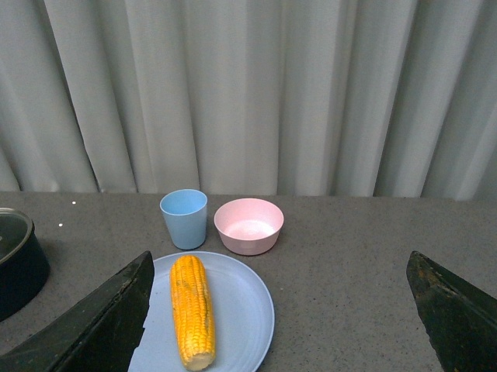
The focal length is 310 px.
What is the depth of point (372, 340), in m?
0.38
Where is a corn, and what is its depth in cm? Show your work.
Pixel: (190, 294)
Edges: (173, 315), (212, 310)
Size in pixels = √((212 − 173)² + (315 − 310)²) = 39 px
True size ≈ 4.6 cm
Distance from the camera = focal length × true size ÷ size in pixels = 310 × 4.6 ÷ 39 = 36.6 cm
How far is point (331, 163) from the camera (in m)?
0.67
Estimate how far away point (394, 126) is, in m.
0.63
